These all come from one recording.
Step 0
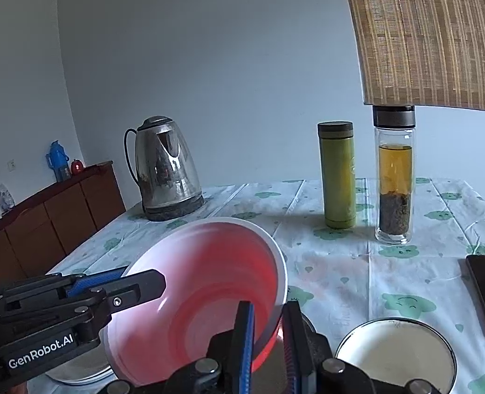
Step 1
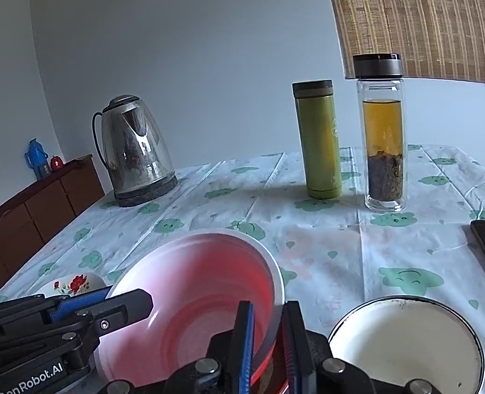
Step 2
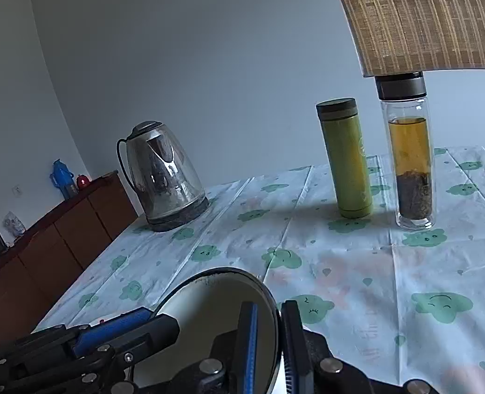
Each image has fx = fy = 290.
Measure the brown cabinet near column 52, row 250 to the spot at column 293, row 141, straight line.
~1.90 metres
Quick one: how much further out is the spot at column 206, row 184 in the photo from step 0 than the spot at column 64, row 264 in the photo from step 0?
~1.64 metres
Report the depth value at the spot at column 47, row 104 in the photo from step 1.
~2.28 metres
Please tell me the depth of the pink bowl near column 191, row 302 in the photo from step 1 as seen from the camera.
~0.18 metres
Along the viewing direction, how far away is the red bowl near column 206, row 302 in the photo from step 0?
~0.18 metres
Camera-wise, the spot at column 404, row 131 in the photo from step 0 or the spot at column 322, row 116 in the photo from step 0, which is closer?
the spot at column 404, row 131 in the photo from step 0
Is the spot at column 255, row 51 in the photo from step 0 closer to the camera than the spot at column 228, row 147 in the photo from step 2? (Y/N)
Y
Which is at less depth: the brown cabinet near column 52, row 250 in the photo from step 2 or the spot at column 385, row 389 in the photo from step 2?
the spot at column 385, row 389 in the photo from step 2
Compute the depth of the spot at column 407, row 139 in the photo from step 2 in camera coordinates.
~0.32 metres
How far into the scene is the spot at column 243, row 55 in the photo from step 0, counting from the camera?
~1.74 metres
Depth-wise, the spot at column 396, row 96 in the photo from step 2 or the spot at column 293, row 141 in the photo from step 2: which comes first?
the spot at column 396, row 96 in the photo from step 2
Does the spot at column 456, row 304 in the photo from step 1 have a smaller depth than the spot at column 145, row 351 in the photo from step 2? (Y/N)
N
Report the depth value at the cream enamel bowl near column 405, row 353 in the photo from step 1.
~0.16 metres
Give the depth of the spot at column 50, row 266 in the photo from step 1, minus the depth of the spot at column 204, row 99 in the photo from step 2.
-1.45 metres
